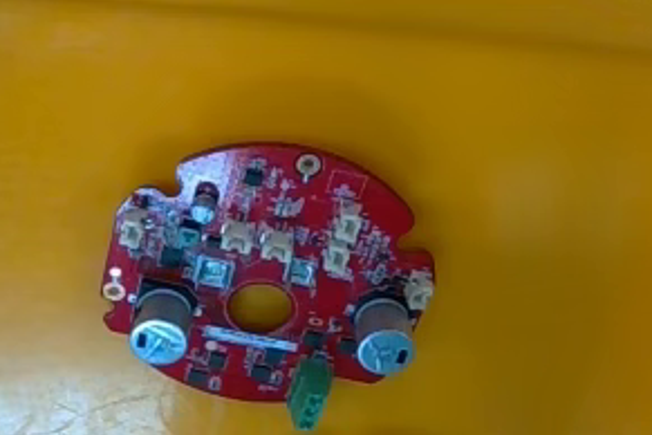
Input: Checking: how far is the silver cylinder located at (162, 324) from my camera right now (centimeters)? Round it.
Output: 24 centimeters
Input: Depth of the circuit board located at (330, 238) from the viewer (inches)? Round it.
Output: 9 inches
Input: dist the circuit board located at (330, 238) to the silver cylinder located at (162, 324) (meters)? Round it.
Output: 0.05 meters
